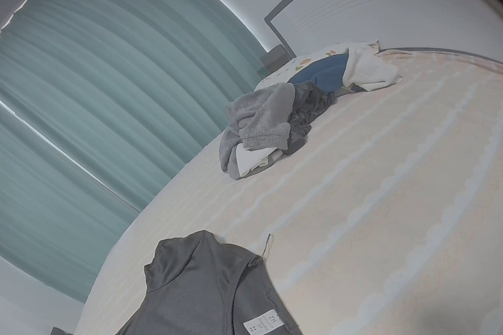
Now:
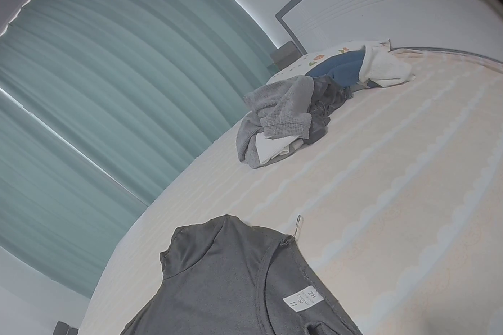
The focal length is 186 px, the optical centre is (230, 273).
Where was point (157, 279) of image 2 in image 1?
[142, 291]
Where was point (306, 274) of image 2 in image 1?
[270, 296]
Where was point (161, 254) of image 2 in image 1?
[146, 267]
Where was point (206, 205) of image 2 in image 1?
[189, 217]
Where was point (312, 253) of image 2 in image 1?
[278, 274]
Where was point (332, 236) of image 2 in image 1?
[298, 257]
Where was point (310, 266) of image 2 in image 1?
[275, 288]
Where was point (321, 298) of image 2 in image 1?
[281, 323]
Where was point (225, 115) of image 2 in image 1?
[215, 121]
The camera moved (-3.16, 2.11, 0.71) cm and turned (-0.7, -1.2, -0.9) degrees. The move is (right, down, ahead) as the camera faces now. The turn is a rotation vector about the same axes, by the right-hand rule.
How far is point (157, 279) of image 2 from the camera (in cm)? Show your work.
Same point in image 1: (142, 291)
Lens distortion: too large to triangulate
Depth by eye ≈ 41.5 cm
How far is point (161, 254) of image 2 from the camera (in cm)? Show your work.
Same point in image 1: (146, 267)
Lens distortion: too large to triangulate
Depth by eye ≈ 41.3 cm
